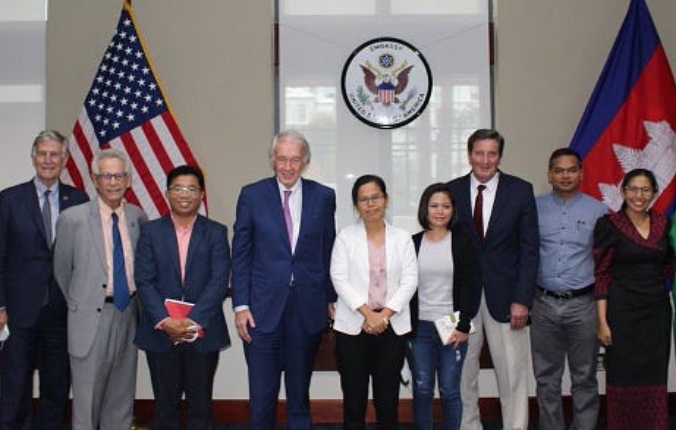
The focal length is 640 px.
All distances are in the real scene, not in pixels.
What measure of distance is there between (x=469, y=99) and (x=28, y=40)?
2.88 m

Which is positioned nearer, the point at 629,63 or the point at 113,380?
the point at 113,380

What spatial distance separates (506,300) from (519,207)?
45 centimetres

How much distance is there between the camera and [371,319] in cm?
273

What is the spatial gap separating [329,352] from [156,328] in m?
1.45

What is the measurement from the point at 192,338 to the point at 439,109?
6.99 feet

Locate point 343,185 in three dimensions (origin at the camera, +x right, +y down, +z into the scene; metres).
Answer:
(0.04, -0.19, 4.10)

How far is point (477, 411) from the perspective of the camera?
10.6ft

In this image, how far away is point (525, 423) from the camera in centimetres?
308

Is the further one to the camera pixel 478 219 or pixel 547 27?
pixel 547 27

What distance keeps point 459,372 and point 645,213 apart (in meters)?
1.19

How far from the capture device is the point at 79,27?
13.6 ft

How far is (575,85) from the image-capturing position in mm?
3933

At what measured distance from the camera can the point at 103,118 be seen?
3.73 m

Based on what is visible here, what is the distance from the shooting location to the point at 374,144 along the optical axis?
4054mm

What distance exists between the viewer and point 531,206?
3.06 meters

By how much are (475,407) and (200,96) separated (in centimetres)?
249

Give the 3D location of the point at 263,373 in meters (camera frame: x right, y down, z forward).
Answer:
(-0.33, 0.70, 2.86)

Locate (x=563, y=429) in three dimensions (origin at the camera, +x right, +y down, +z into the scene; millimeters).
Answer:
(1148, 1089, 3192)

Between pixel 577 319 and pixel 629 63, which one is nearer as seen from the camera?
pixel 577 319

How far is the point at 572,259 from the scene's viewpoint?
307 centimetres
